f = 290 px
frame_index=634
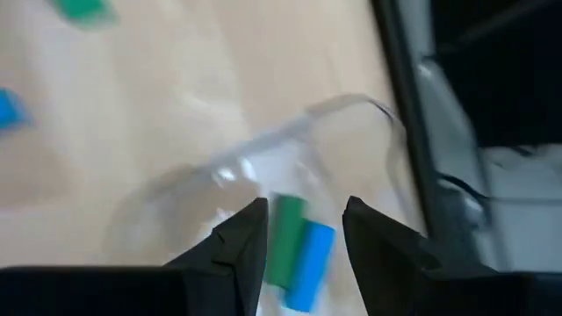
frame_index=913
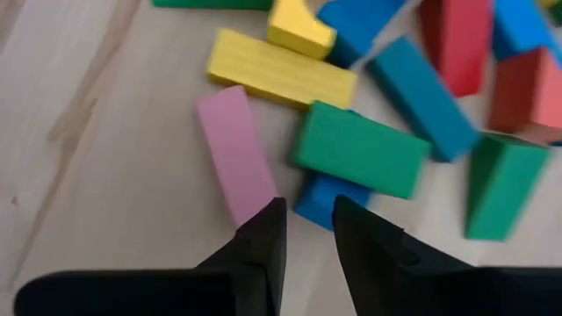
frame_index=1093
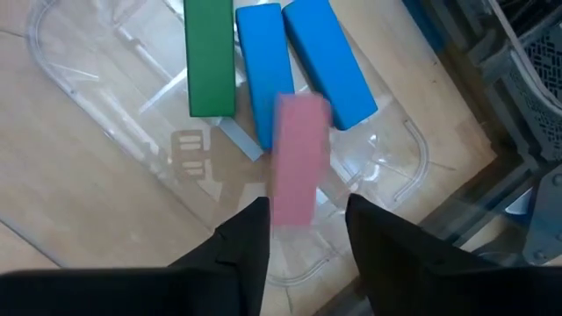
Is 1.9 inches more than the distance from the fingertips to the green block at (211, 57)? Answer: No
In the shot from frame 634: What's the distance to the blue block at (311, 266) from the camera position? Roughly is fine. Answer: Roughly 10 inches
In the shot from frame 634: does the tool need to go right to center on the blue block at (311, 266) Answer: Yes
